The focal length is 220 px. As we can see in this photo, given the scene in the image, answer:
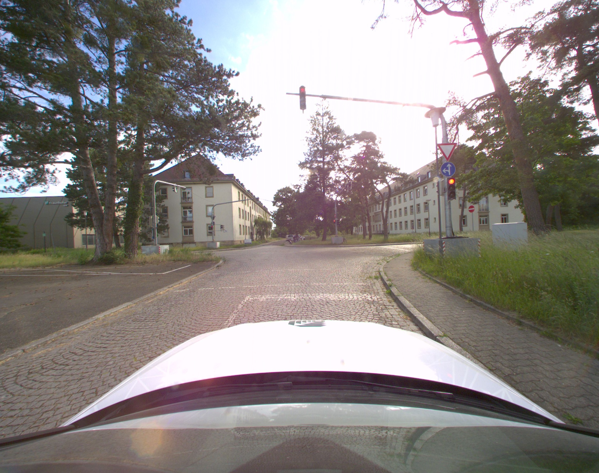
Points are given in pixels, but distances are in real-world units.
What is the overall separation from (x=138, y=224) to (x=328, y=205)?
980 inches

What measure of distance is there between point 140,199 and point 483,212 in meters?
54.0

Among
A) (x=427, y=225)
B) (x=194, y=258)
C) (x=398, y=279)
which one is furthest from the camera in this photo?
(x=427, y=225)

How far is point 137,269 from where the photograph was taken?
11.4 metres

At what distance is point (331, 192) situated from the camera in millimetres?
39110

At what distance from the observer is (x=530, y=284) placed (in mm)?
3825

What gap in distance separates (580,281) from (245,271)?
30.7ft

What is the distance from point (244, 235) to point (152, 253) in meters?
34.3

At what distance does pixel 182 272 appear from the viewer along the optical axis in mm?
10219

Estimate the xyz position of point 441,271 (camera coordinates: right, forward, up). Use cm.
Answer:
(401, 651, -104)

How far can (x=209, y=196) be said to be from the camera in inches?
1624

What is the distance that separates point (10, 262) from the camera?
49.0ft

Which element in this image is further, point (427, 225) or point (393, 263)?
point (427, 225)

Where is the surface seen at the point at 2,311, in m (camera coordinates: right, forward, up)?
(-6.85, 5.10, -1.72)

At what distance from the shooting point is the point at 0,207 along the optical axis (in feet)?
95.1

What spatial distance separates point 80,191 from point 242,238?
2587 centimetres

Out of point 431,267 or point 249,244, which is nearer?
point 431,267

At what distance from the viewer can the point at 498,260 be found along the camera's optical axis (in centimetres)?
518

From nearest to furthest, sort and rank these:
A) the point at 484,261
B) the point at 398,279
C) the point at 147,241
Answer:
the point at 484,261 < the point at 398,279 < the point at 147,241

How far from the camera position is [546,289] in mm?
3545

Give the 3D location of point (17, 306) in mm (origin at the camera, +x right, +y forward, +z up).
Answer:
(-7009, 5485, -1718)

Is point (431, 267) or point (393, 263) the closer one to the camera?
point (431, 267)

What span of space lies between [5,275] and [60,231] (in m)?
43.2
